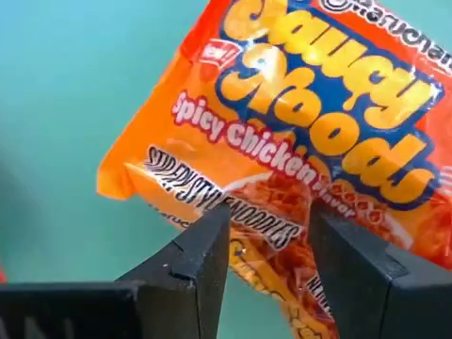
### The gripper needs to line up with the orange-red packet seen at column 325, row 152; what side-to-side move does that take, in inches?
Right 0.5 in.

